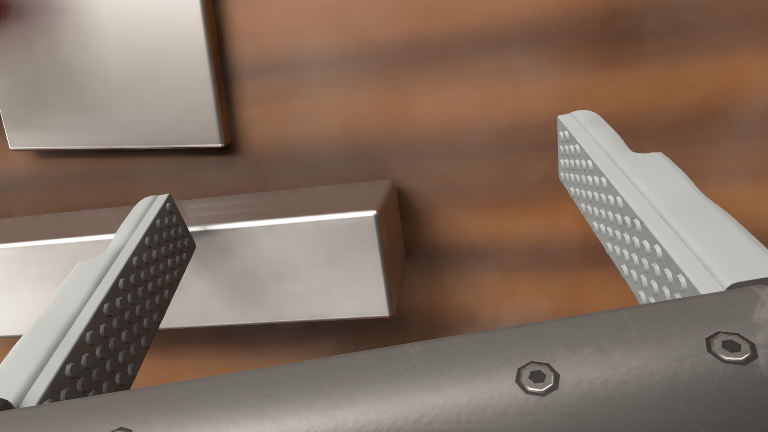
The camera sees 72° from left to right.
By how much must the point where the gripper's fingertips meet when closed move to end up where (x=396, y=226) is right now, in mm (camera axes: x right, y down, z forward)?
(10, 13, 31)

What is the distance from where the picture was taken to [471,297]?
203mm

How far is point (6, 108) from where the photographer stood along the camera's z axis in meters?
0.199

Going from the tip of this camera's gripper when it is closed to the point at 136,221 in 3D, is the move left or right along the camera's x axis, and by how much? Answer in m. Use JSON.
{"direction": "left", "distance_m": 0.060}

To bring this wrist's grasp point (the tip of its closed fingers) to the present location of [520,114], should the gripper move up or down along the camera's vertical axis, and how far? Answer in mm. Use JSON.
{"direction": "up", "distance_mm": 26}

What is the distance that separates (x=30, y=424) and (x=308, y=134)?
138mm

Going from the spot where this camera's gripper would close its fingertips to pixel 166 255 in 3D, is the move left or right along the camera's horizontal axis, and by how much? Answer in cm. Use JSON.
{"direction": "left", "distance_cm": 5.3}

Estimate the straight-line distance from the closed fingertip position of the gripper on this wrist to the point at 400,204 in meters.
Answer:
0.045

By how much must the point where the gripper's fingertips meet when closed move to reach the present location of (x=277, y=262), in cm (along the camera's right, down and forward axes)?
(-2.8, 2.4, 1.1)

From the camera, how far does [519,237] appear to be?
0.633ft

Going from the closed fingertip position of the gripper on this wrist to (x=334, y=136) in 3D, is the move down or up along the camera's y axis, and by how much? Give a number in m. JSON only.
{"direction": "up", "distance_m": 0.020}

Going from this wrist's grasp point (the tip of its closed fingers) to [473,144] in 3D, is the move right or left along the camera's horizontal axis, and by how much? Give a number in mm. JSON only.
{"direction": "right", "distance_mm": 37}

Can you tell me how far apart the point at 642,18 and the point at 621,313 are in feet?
0.447

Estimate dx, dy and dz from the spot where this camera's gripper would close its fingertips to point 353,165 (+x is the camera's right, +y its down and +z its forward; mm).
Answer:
(-6, -10, 42)

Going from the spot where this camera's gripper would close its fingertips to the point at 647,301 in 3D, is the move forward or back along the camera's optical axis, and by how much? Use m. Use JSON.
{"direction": "back", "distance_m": 0.051}

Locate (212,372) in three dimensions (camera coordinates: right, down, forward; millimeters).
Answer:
(-76, 70, 233)

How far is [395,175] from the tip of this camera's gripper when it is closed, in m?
0.042

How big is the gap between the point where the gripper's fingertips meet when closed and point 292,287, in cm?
4.1

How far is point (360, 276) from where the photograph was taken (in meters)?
0.161

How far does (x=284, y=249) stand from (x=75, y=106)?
103 mm
